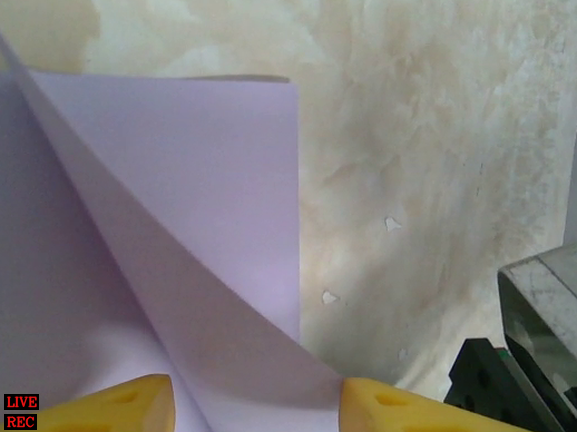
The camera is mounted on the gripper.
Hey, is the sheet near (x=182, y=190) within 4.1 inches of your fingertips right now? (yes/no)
Yes
